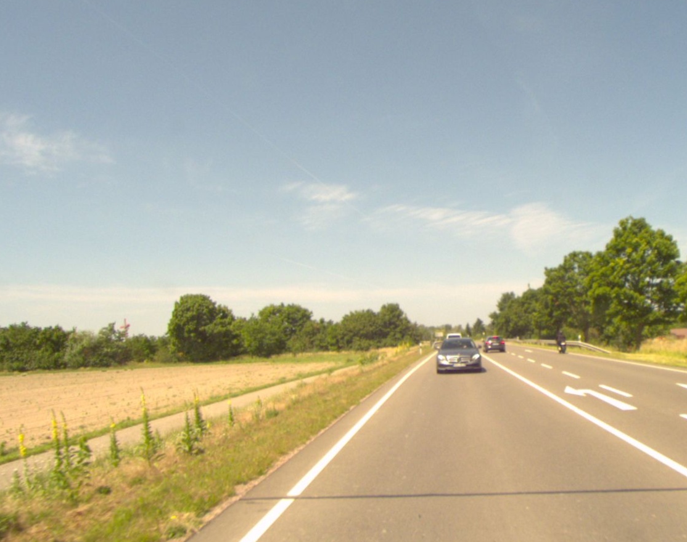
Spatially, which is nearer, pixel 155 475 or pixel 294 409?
pixel 155 475

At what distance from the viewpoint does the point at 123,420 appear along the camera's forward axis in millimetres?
24354

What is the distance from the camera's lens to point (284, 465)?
7.60 meters

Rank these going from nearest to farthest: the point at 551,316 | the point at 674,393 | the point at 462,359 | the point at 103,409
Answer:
the point at 674,393
the point at 462,359
the point at 103,409
the point at 551,316

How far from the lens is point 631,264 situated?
33881mm

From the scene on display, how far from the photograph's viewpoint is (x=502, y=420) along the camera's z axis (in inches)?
394

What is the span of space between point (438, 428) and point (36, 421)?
21892mm

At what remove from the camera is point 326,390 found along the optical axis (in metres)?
19.4

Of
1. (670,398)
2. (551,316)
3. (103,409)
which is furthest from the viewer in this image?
(551,316)

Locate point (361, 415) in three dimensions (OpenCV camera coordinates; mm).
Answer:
(479, 3117, 11959)

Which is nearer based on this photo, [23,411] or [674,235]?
[23,411]

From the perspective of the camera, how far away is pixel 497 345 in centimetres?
4510

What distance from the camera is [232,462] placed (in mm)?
8433

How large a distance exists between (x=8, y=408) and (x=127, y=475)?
28.5 meters

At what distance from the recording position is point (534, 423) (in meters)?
9.53

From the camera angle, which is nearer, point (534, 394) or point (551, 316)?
point (534, 394)

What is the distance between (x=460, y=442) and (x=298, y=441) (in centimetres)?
271

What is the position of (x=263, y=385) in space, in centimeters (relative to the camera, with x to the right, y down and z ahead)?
(-503, 797, 3953)

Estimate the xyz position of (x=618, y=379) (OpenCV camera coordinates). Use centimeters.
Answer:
(910, 349, 1687)

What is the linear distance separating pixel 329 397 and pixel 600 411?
816 centimetres

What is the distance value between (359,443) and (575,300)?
165ft

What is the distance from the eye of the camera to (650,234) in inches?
1357

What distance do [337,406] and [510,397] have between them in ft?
14.4
